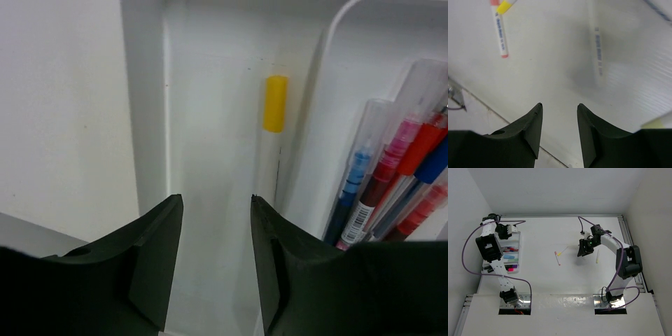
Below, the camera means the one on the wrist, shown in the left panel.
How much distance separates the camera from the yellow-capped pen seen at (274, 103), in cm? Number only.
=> 15.6
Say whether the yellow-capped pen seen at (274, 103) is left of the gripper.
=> No.
